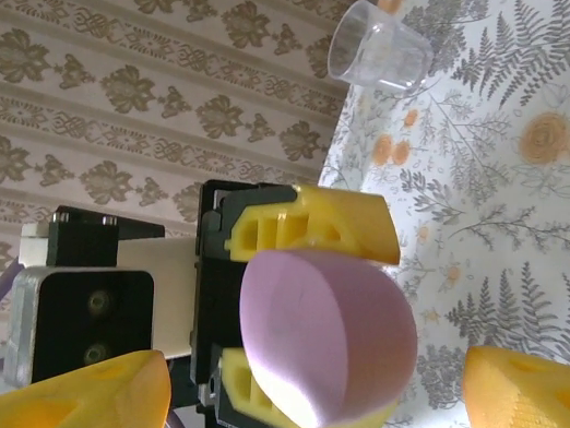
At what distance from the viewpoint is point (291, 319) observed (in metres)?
0.10

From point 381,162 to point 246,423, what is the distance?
1.311 ft

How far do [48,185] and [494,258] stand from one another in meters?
0.59

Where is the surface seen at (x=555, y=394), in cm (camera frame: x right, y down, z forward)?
(4.4, 3.0, 6.7)

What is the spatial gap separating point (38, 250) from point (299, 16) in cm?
59.0

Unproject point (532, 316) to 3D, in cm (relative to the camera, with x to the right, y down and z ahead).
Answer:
(17.1, 7.1, 28.4)

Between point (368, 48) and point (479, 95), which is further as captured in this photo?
point (368, 48)

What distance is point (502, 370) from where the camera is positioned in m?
0.07

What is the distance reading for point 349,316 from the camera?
9.2 centimetres

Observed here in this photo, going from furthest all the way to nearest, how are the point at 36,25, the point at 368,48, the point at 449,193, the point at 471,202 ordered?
the point at 36,25 > the point at 368,48 > the point at 449,193 > the point at 471,202

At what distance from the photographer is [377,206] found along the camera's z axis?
0.438 ft

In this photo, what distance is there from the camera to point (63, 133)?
610mm

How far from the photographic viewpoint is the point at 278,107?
2.242ft

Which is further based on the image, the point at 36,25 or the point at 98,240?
the point at 36,25

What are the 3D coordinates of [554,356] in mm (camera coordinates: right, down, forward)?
(174, 92, 265)

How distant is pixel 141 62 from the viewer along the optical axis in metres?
0.61

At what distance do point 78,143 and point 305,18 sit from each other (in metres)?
0.38

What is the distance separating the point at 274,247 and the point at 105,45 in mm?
561

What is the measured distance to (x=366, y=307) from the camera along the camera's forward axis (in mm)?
94

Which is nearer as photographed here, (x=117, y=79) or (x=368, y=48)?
(x=368, y=48)

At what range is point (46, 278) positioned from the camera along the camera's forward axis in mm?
137

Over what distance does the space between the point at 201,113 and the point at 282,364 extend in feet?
1.95

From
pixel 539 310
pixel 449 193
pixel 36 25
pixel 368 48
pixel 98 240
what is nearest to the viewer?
pixel 98 240
